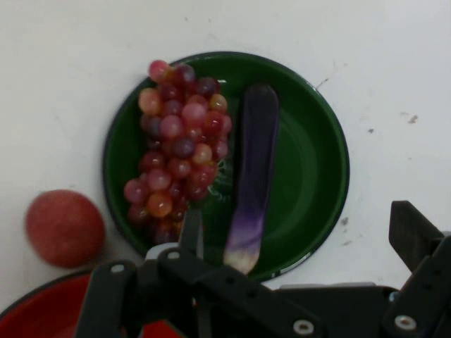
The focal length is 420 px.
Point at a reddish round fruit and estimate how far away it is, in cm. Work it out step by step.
Location: (65, 227)
Opposite edges: (60, 189), (69, 268)
Size in the image = sqrt((69 - 60)^2 + (268 - 189)^2) = 80 px
Actual size: about 6.6 cm
Depth = focal length * actual size / size in the image = 420 * 6.6 / 80 = 34.6 cm
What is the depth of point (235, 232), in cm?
35.7
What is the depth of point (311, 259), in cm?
39.2
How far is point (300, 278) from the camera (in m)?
0.386
